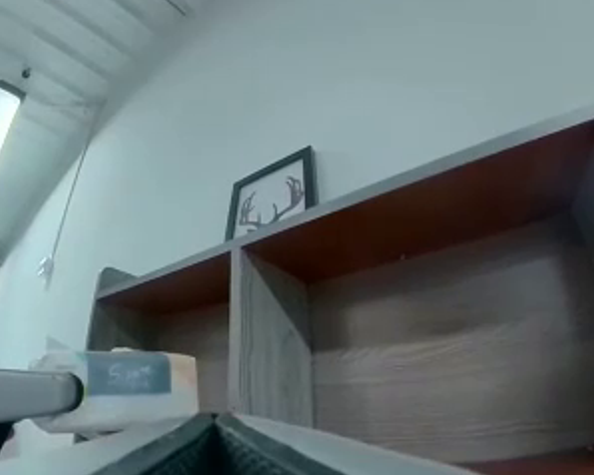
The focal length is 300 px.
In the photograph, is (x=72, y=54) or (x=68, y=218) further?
(x=72, y=54)

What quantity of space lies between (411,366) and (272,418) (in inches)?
5.69

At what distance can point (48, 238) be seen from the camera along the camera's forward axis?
1.31 meters

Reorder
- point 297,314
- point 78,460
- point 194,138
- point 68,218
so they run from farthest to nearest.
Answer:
point 68,218 > point 194,138 > point 297,314 > point 78,460

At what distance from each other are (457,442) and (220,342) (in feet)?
1.04

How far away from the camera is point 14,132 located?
167.5 centimetres

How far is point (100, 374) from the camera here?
0.16 m

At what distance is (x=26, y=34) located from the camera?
3.823 ft

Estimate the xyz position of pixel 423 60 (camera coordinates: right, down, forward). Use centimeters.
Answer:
(19.7, -25.9, 42.6)

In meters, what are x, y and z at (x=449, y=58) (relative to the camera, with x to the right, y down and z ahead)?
(0.227, -0.252, 0.403)

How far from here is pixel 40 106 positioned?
5.223ft

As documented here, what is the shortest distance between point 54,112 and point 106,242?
1.73m

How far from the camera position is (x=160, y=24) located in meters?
1.41

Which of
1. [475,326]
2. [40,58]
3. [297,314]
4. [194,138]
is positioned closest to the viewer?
[475,326]

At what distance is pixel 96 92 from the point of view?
165.3cm

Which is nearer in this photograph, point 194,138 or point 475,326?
point 475,326

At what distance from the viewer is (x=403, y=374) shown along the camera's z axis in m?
0.28

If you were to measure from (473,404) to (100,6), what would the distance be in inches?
82.26

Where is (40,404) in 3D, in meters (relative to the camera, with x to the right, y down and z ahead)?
(-0.144, 0.097, 0.117)

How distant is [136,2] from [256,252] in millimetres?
1787

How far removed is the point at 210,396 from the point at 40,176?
2928 millimetres

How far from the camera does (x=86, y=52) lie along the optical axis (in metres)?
1.41

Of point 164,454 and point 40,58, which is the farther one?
point 40,58
